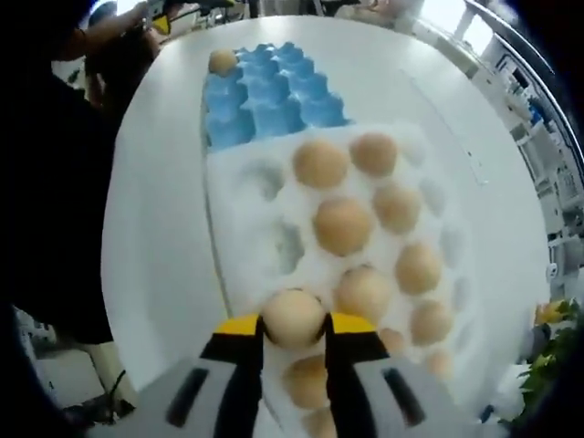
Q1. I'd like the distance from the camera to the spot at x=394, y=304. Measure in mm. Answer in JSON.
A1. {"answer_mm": 119}

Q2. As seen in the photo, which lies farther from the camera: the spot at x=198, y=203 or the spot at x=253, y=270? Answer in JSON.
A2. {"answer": "spot at x=198, y=203"}

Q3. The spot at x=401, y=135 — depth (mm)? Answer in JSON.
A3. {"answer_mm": 166}

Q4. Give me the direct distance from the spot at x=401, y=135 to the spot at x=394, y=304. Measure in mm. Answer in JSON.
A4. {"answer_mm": 165}

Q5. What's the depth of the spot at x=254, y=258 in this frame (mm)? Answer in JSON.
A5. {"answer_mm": 128}

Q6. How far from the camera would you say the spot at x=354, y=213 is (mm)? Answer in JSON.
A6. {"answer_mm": 125}

